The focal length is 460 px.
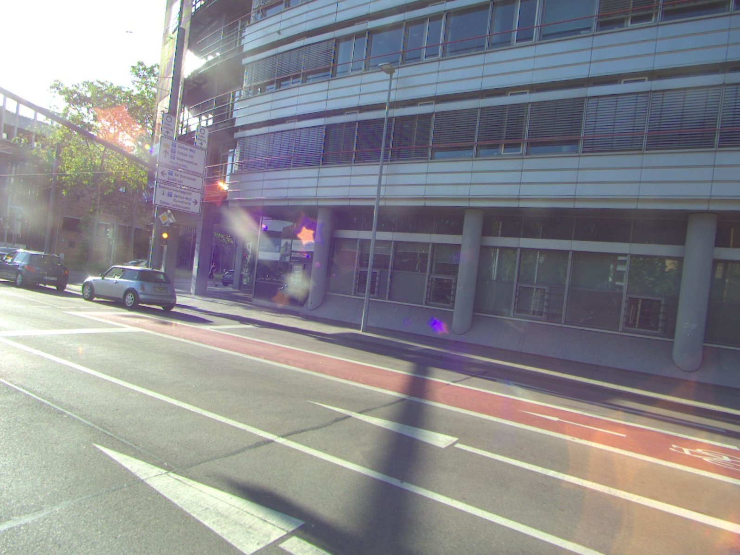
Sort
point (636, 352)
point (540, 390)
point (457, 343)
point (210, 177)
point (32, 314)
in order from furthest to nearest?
point (210, 177)
point (457, 343)
point (636, 352)
point (32, 314)
point (540, 390)

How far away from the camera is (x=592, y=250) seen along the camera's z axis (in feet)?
45.0

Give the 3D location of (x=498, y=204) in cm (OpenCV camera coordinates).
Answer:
(390, -214, 1412)

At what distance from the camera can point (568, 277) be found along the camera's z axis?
14021mm

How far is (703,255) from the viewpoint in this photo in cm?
1199

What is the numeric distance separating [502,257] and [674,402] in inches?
262

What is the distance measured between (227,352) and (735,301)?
13032 mm

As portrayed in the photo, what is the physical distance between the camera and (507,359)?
13197mm

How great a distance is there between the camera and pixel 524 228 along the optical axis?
1486 cm

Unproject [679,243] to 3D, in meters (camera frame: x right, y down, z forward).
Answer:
(8.47, -0.89, 12.94)

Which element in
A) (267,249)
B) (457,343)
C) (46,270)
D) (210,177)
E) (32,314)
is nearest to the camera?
(32,314)

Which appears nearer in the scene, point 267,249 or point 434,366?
point 434,366

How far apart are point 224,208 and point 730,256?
67.1 ft

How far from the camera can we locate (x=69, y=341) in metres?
7.93

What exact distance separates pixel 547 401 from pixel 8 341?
938 cm

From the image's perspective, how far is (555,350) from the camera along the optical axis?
13428 mm

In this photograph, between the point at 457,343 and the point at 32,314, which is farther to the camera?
the point at 457,343

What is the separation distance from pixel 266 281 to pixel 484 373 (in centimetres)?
1369

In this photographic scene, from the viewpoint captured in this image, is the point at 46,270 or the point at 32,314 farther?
the point at 46,270

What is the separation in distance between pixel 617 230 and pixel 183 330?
12442mm

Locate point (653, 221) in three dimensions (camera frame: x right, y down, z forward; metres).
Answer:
(7.97, -1.51, 13.27)

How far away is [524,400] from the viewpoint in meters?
8.24

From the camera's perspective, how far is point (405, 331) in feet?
51.1
